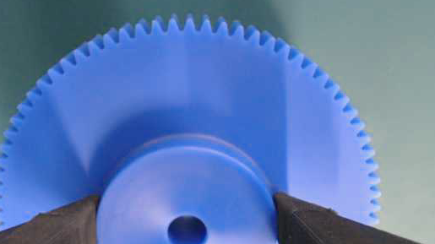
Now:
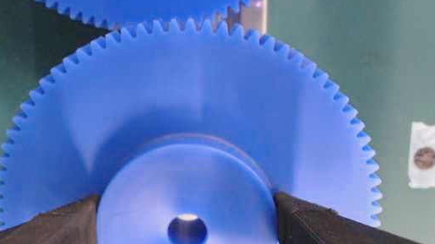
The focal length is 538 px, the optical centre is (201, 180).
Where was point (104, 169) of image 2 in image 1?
moved
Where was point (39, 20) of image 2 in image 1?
out of view
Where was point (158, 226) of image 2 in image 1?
moved
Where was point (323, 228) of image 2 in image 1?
on the gripper
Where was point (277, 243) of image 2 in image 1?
moved
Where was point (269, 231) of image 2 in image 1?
moved
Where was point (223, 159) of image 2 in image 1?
moved
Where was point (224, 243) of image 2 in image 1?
moved
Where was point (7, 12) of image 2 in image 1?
out of view
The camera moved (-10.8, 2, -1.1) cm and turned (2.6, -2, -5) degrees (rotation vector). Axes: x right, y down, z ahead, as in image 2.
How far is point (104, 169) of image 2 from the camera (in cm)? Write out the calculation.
Match in image 1: it moved, so can't triangulate
Depth by eye ~ 16.4 cm
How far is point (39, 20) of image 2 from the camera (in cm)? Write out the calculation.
Match in image 1: out of view, so can't triangulate
Depth by eye ~ 25.1 cm
